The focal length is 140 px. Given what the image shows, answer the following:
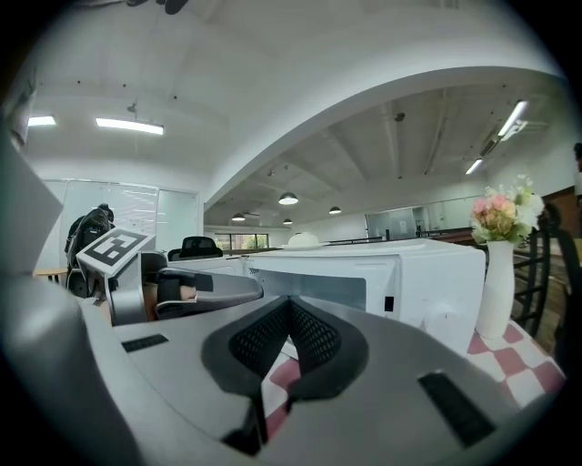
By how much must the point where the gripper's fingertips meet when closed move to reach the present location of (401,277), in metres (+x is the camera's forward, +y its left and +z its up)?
(0.022, -0.131, 0.001)

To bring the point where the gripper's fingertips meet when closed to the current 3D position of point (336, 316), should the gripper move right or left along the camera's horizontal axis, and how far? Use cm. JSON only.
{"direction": "right", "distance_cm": 3.4}

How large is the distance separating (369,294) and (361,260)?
0.05 meters

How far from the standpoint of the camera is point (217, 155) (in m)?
2.59

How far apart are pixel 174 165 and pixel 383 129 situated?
15.798ft

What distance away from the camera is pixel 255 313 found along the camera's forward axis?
7.5cm

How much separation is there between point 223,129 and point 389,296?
11.217 feet

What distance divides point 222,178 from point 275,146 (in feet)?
4.72

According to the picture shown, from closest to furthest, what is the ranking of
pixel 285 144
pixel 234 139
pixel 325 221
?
pixel 285 144 → pixel 234 139 → pixel 325 221

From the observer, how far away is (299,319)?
0.09 metres

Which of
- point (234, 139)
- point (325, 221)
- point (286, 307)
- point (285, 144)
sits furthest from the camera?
point (325, 221)

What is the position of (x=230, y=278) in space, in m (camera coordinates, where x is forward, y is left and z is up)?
(0.137, 0.067, -0.050)

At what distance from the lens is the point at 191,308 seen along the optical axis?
9.0cm

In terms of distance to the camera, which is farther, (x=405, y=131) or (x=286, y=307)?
(x=405, y=131)

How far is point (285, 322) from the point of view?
0.314ft

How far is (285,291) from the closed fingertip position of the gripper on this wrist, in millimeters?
414

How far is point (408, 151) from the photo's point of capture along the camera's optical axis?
2.64m

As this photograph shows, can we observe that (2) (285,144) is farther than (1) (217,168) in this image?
No

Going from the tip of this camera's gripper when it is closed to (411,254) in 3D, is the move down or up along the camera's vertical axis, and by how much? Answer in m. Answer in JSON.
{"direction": "up", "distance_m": 0.027}

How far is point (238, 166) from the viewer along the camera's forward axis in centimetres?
191.2

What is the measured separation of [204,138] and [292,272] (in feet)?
11.95

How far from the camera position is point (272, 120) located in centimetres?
142.9

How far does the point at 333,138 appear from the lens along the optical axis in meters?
2.72

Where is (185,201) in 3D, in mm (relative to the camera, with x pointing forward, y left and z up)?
(2678, 2506, 695)

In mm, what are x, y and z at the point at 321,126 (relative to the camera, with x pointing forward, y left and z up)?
(1154, -286, 1049)

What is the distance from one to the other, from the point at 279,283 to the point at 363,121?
3.33 m

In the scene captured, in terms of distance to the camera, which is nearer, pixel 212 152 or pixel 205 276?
pixel 205 276
